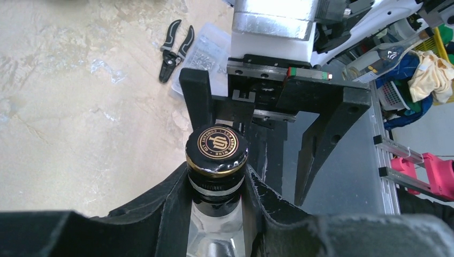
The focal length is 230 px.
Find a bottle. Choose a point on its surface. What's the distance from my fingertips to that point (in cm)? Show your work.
Where the fingertips would meet: pixel (218, 167), depth: about 14.8 cm
Bottle: pixel (380, 60), depth: about 75.4 cm
Ahead = object depth - fingertip depth = 75.4 - 14.8 = 60.6 cm
Right of the fingertips: about 50.5 cm
Down from the fingertips: about -25.3 cm
Distance = sqrt(ahead^2 + right^2 + down^2) = sqrt(60.6^2 + 50.5^2 + (-25.3)^2) = 82.8 cm
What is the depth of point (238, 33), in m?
0.158
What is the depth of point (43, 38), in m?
0.376
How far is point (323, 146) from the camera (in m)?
0.195
